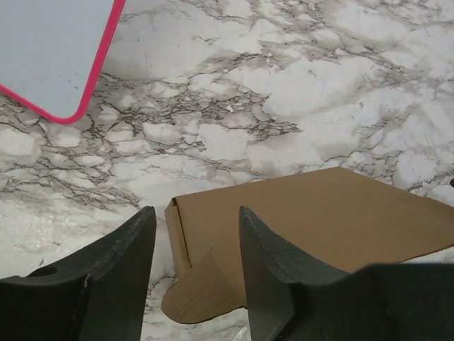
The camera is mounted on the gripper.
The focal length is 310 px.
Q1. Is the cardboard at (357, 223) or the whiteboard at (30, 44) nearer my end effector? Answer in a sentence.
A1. Considering the cardboard at (357, 223) and the whiteboard at (30, 44), the one nearest the gripper tips turns out to be the cardboard.

